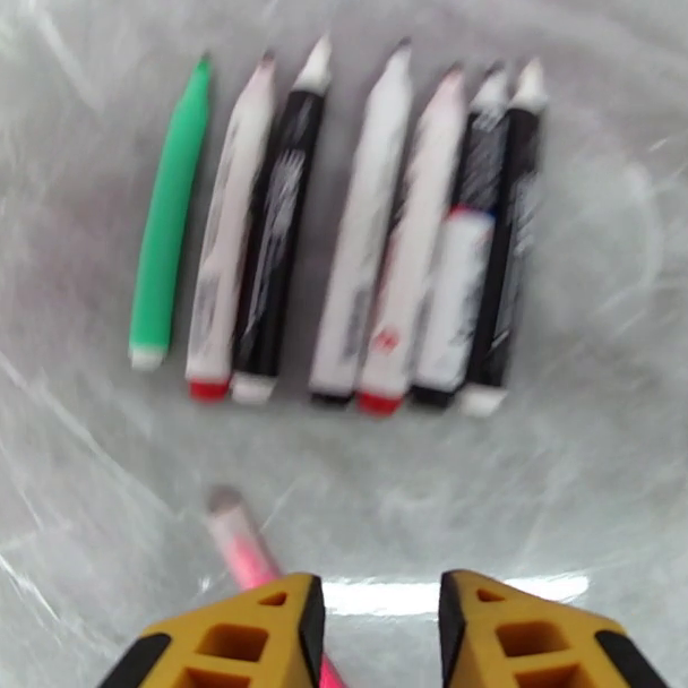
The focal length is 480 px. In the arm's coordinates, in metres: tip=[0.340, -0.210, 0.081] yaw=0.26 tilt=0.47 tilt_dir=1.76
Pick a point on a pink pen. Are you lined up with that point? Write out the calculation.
Pink pen: at (237, 539)
Spot straight below the gripper: (383, 491)
Error right in the image ≈ -0.053 m
Error up in the image ≈ -0.018 m
Image right, in the arm's axes = (cos(yaw), sin(yaw)) = (cos(0.26), sin(0.26)) = (0.966, 0.257)
Image up, in the arm's axes = (-sin(yaw), cos(yaw)) = (-0.257, 0.966)
Move = error right × image right + error up × image up = -0.053 × (0.966, 0.257) + (-0.018) × (-0.257, 0.966) = (-0.047, -0.031) m
New position = tip + move = (0.340, -0.210) + (-0.047, -0.031) = (0.293, -0.241) m
Distance to move = √((-0.047)² + (-0.031)²) = 0.056 m
Lined up (within 0.02 m)? 0.056 ≥ 0.02, so no
